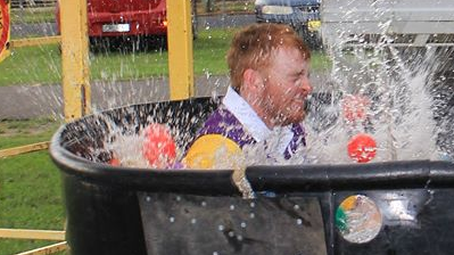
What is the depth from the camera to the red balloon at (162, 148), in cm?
281.2
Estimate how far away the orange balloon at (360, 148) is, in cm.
274.4
